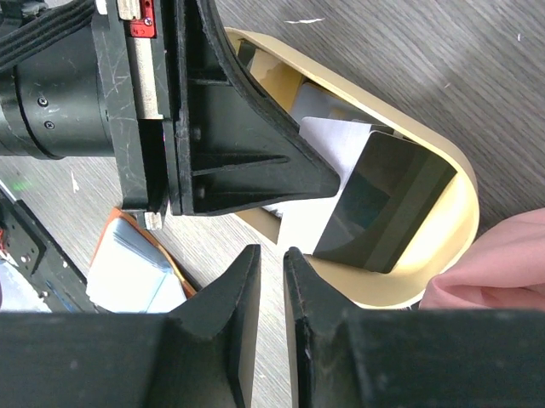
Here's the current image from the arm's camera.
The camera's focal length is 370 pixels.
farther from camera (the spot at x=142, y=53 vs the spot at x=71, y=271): the spot at x=71, y=271
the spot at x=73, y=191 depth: 391 mm
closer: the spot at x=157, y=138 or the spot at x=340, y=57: the spot at x=157, y=138
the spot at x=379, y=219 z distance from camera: 213 mm
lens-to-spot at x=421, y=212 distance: 210 mm
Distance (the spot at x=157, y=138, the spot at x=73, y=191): 287 mm
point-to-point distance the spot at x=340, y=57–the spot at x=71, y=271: 399 mm
